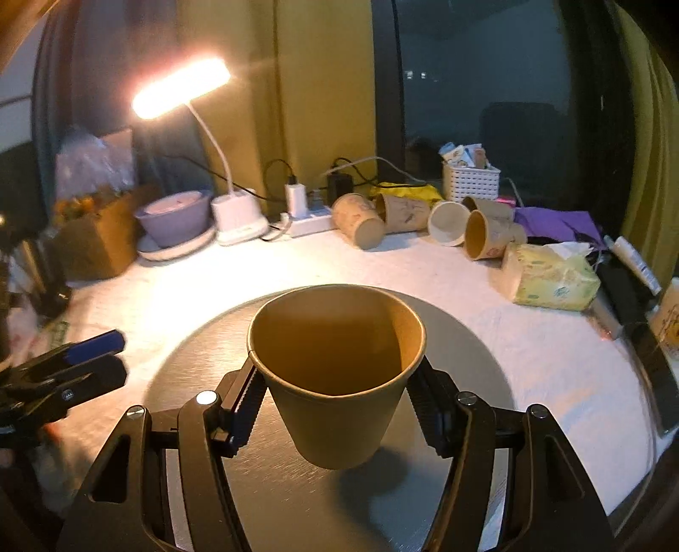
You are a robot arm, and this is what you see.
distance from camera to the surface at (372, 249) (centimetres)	39.9
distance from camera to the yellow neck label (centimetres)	No yellow neck label in this image.
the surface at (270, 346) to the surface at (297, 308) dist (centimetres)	2.3
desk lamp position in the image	(183, 86)
